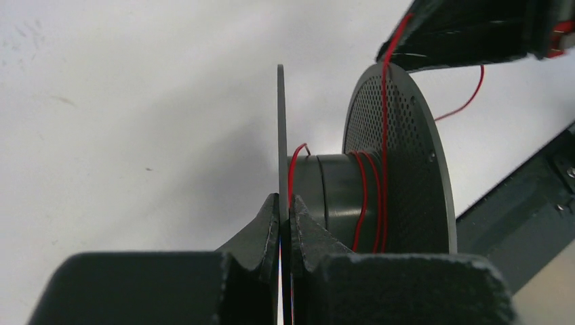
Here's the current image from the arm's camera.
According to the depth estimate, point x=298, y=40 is 37.6 cm from the camera.
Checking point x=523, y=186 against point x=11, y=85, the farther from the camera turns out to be point x=523, y=186.
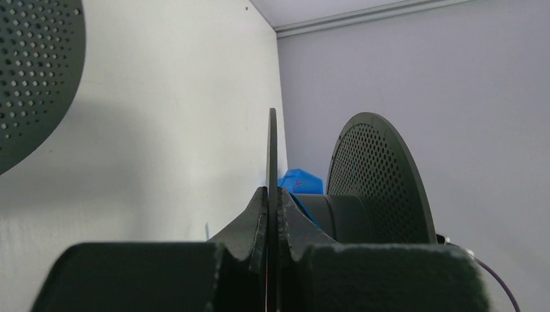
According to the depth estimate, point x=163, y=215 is 31.2 cm from the camera.
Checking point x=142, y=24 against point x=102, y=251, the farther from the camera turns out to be point x=142, y=24.
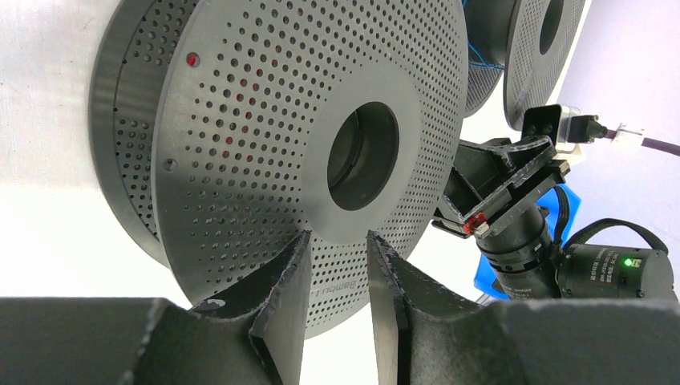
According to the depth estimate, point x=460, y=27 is 18.2 cm from the camera.
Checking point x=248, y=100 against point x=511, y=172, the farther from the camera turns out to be point x=511, y=172.
